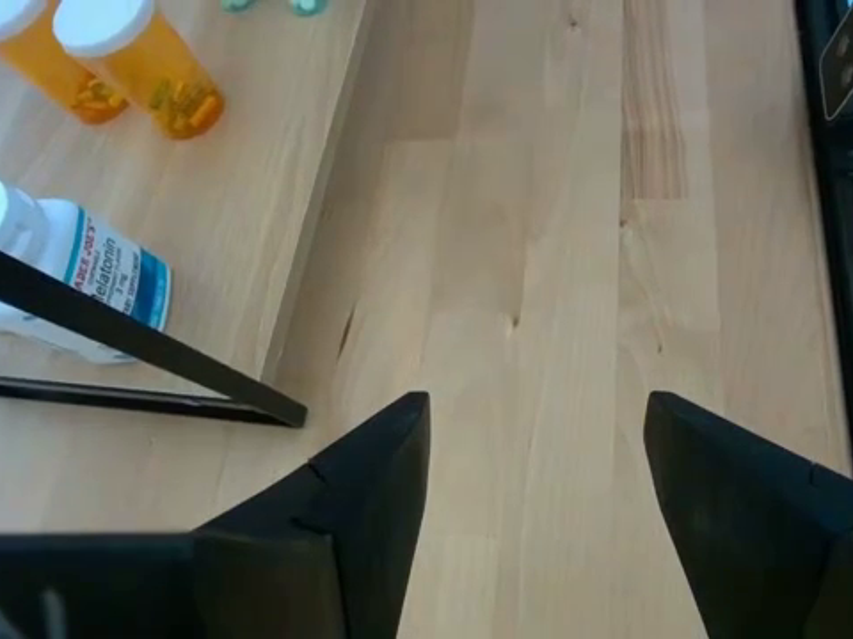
Question: Pushed sideways the short way to the frame's border, which border does the white bottle at x=45, y=231 hit, right or left?
Answer: Left

Question: If the white bottle at x=45, y=231 slid straight toward the gripper, which way would it move across this image, right or left?
Answer: Right

